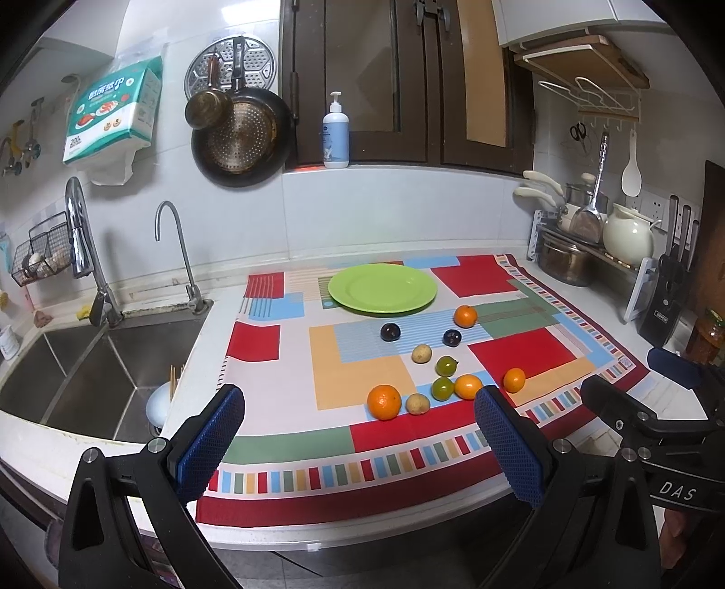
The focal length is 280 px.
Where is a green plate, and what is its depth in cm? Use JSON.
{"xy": [382, 288], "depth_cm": 58.2}
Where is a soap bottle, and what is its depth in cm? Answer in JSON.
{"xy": [335, 136], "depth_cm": 52.8}
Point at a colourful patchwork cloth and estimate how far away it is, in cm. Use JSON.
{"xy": [354, 372], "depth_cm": 37.4}
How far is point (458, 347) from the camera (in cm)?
41.3
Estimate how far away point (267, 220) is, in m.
0.587
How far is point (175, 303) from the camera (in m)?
0.563
